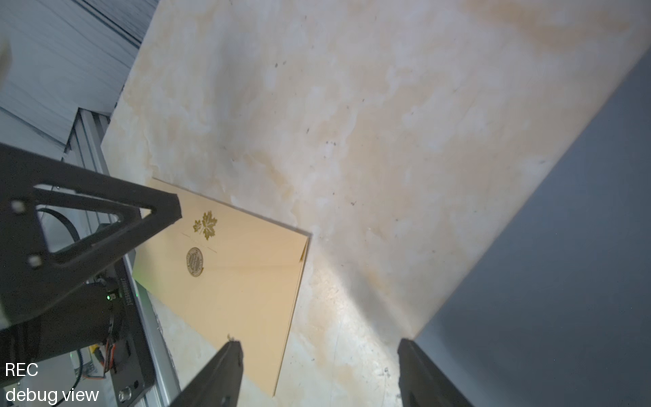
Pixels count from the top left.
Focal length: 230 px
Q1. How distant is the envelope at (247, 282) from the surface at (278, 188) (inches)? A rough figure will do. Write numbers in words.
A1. three inches

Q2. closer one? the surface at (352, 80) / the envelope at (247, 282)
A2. the surface at (352, 80)

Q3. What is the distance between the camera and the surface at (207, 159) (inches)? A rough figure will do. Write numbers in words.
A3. eight inches

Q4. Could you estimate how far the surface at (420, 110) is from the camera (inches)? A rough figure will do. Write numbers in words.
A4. five inches

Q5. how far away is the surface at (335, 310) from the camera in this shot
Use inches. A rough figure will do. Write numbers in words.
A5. five inches

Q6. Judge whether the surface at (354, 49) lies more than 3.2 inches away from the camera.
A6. yes

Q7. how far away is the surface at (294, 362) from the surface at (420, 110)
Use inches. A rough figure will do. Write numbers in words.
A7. six inches

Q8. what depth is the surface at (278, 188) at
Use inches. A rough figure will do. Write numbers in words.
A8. six inches

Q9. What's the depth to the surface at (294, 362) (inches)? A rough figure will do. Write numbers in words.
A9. six inches

